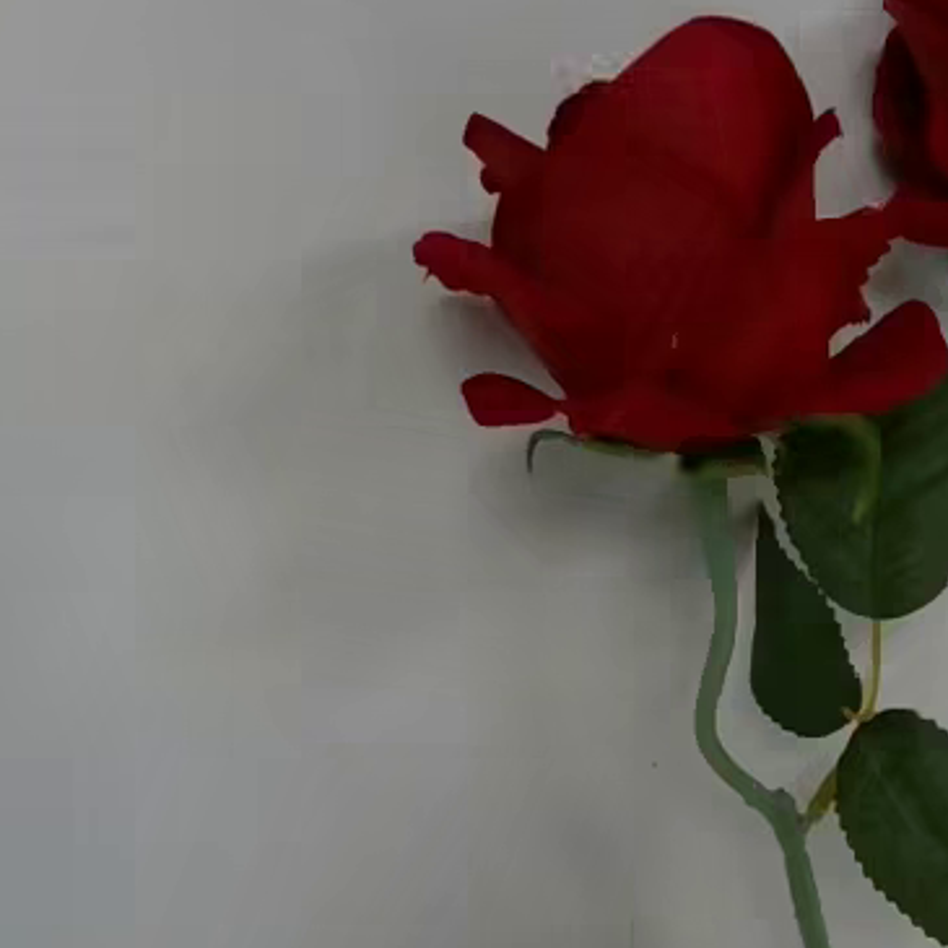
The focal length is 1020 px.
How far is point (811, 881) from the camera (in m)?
0.220
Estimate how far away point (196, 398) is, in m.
0.200
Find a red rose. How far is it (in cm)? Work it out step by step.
Pixel: (671, 248)
Endpoints: (584, 91), (734, 437)
Size in the image = √((734 - 584)² + (437 - 91)²) = 377 px
True size ≈ 5.9 cm
Depth = focal length · true size / size in the image = 1020 · 5.9 / 377 = 16.0 cm
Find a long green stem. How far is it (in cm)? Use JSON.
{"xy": [710, 497], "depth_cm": 23.5}
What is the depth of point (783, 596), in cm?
21.6
